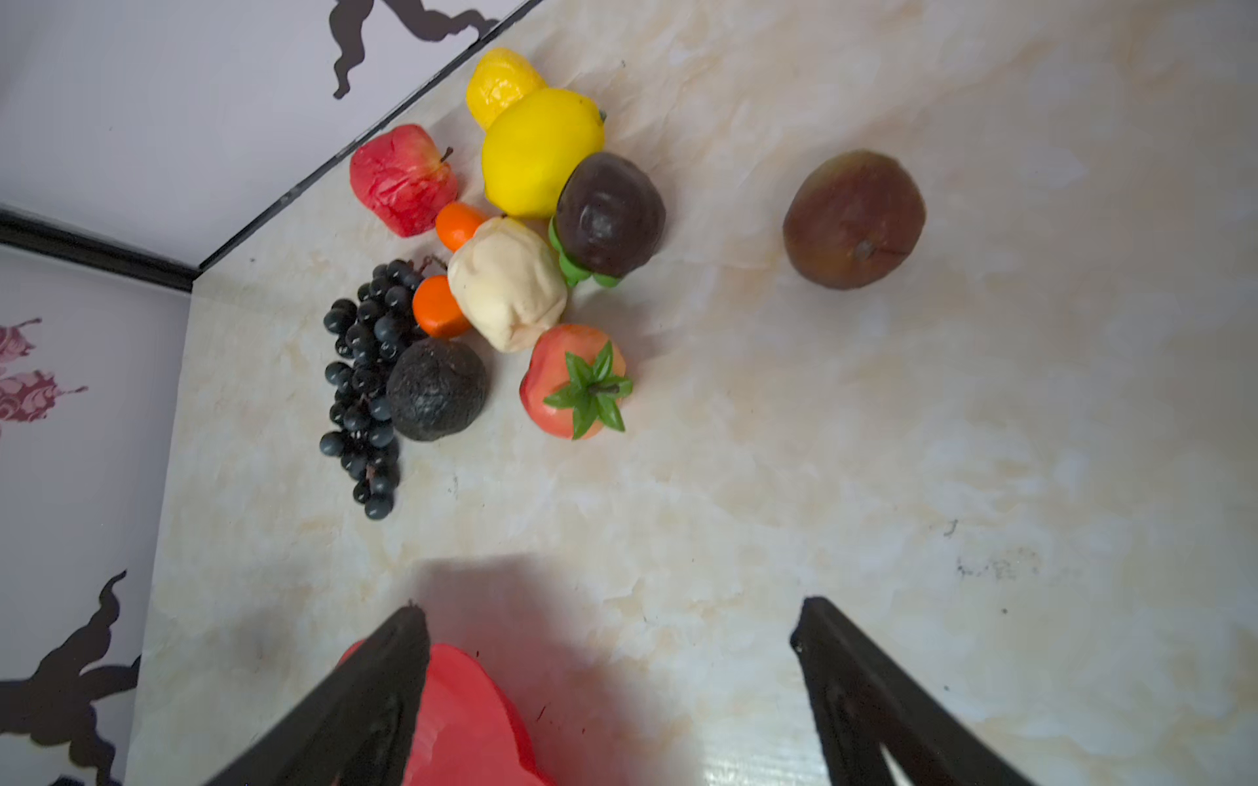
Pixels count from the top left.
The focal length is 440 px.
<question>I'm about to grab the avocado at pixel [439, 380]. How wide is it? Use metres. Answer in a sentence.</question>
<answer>Edge to edge, the avocado at pixel [439, 380] spans 0.059 metres.</answer>
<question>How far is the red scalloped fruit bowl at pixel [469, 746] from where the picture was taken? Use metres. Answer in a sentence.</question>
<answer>The image puts the red scalloped fruit bowl at pixel [469, 746] at a depth of 0.270 metres.</answer>
